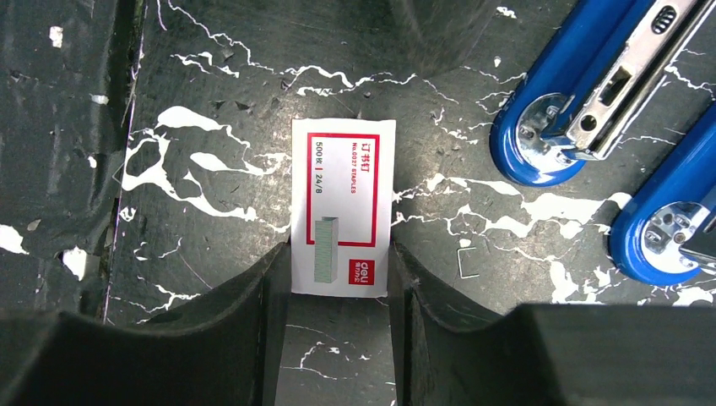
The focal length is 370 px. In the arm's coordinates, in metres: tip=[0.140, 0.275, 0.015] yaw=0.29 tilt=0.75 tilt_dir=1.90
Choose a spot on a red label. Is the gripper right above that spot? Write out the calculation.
Red label: at (361, 266)
Where the gripper would land: (339, 250)
Error right in the picture ≈ 0.009 m
Error up in the picture ≈ -0.005 m
Picture right, in the arm's axes = (cos(yaw), sin(yaw)) = (cos(0.29), sin(0.29)) = (0.958, 0.286)
Picture up, in the arm's axes = (-sin(yaw), cos(yaw)) = (-0.286, 0.958)
Move = error right · picture right + error up · picture up = 0.009 · (0.958, 0.286) + (-0.005) · (-0.286, 0.958) = (0.010, -0.002) m
Goal = tip + move = (0.140, 0.275) + (0.010, -0.002) = (0.150, 0.273) m
Length of the move = √(0.010² + (-0.002)²) = 0.010 m
Lined up (within 0.02 m)? 0.010 < 0.02, so yes
